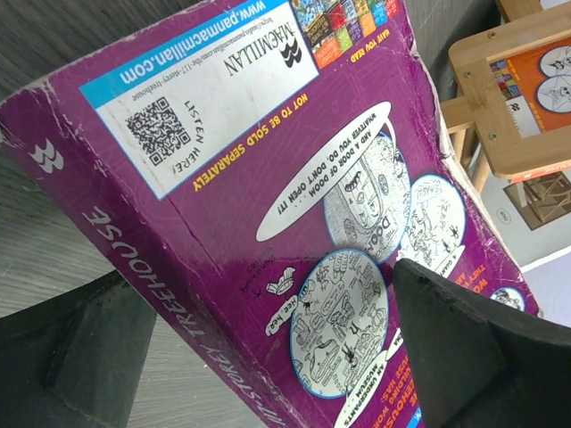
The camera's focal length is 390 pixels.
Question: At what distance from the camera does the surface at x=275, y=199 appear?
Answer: 10.9 cm

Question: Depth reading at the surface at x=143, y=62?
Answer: 8.3 cm

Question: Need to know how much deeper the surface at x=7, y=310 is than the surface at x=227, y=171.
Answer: 4.3 cm

